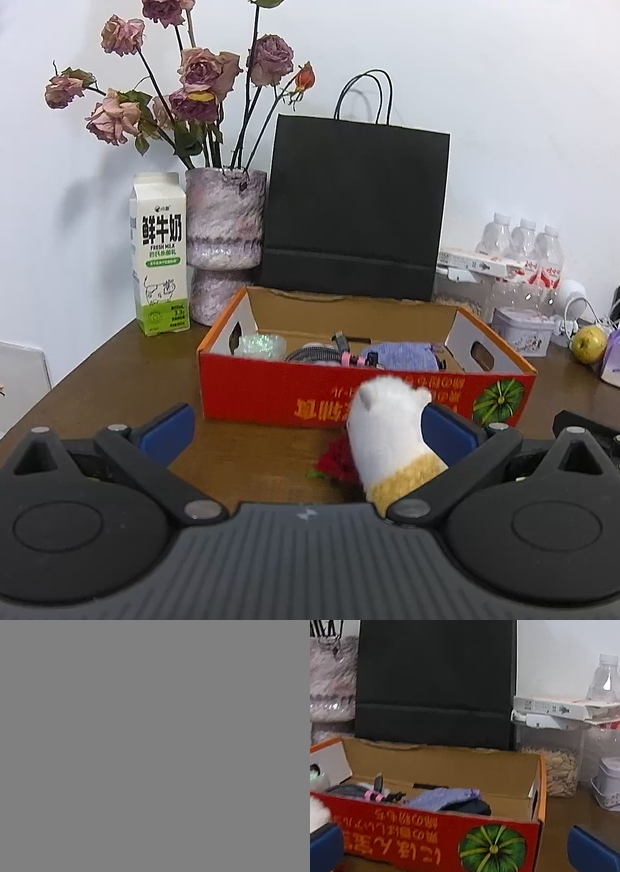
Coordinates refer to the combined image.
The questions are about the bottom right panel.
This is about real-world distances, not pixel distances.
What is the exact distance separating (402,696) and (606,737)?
0.334 meters

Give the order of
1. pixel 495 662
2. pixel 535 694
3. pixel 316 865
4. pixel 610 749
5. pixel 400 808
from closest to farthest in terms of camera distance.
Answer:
pixel 316 865 < pixel 400 808 < pixel 495 662 < pixel 610 749 < pixel 535 694

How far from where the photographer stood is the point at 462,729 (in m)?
0.509

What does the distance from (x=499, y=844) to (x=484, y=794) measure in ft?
0.761

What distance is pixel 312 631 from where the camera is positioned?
53.4 cm

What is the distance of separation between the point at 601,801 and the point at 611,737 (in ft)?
0.377

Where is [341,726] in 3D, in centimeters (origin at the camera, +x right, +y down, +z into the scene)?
(-21.3, -3.4, 56.6)

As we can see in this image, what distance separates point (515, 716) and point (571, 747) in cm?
9.6

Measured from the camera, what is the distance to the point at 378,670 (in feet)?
1.730

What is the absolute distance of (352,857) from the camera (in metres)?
0.324

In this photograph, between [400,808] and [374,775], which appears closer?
[400,808]

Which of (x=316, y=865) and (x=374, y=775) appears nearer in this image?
(x=316, y=865)

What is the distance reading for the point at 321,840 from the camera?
11.0 centimetres

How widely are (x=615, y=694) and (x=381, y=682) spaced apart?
385mm

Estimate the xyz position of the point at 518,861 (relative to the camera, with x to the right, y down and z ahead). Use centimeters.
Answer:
(4.6, 9.9, 28.2)

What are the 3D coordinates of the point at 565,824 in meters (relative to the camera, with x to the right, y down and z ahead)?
(0.129, 0.100, 0.424)

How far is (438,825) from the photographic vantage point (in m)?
0.289

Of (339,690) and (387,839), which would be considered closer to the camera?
(387,839)

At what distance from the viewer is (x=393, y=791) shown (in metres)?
0.518

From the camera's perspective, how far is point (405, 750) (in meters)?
0.527

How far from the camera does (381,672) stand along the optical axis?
527 millimetres

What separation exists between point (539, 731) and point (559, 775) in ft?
0.238

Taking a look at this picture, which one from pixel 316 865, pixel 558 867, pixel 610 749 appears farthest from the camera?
pixel 610 749
